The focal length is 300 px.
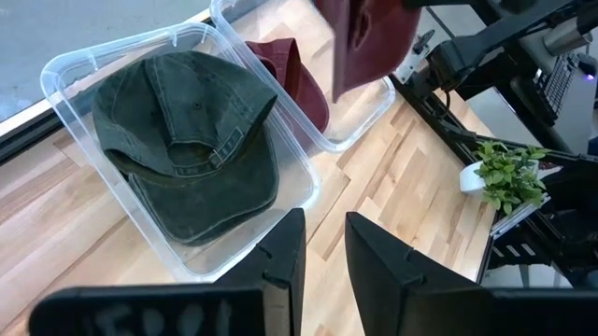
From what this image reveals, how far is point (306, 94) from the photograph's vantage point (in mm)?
537

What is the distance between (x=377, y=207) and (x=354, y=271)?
505 millimetres

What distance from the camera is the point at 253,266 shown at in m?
0.07

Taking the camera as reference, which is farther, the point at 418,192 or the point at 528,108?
the point at 528,108

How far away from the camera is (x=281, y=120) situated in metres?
0.35

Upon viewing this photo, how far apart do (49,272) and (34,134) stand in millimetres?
166

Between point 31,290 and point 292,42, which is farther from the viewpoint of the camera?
point 292,42

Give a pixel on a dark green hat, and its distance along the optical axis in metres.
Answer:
(187, 140), 0.343 metres

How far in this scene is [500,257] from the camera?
0.91 metres

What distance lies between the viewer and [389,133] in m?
0.66

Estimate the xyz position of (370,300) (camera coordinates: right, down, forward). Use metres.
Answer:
(0.018, 0.034, 0.080)

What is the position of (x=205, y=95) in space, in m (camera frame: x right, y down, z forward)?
(-0.110, -0.086, 0.343)

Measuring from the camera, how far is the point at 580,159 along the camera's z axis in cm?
61.2

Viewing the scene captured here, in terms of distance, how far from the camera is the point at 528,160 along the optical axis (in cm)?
60.6

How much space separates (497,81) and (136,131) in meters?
1.01

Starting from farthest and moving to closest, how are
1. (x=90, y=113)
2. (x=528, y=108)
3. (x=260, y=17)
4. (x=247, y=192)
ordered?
(x=528, y=108) → (x=260, y=17) → (x=247, y=192) → (x=90, y=113)

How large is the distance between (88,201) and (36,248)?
6.9cm

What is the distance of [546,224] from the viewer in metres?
0.77
